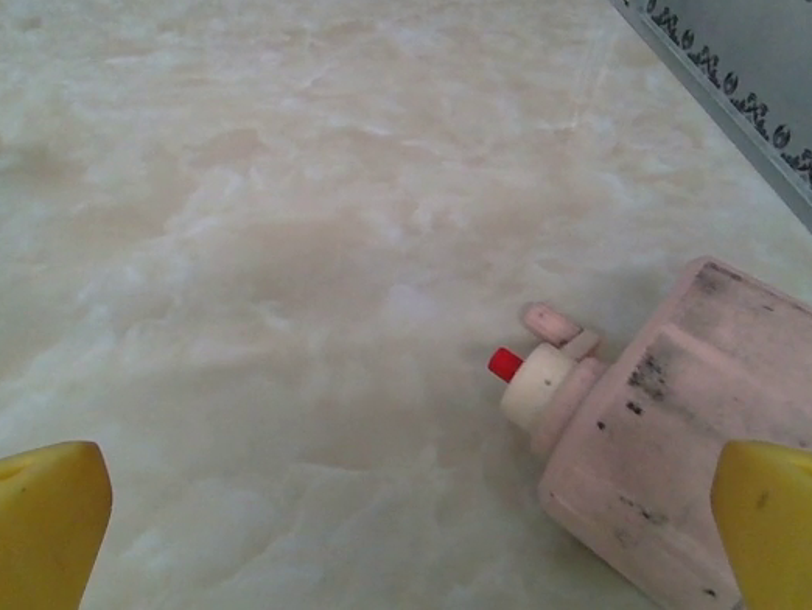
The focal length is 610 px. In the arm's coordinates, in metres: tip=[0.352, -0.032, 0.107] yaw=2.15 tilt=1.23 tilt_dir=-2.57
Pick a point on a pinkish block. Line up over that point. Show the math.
Pinkish block: at (674, 455)
Spot straight below the gripper: below the picture
Error right in the picture ≈ 0.063 m
Error up in the picture ≈ 0.023 m
Picture right, in the arm's axes = (cos(yaw), sin(yaw)) = (cos(2.15), sin(2.15)) = (-0.547, 0.837)
Picture up, in the arm's axes = (-sin(yaw), cos(yaw)) = (-0.837, -0.547)
Move = error right × picture right + error up × picture up = 0.063 × (-0.547, 0.837) + 0.023 × (-0.837, -0.547) = (-0.054, 0.040) m
Goal = tip + move = (0.352, -0.032) + (-0.054, 0.040) = (0.298, 0.008) m
Length of the move = √((-0.054)² + 0.040²) = 0.067 m
Lined up already (within 0.02 m)? 0.067 ≥ 0.02, so no
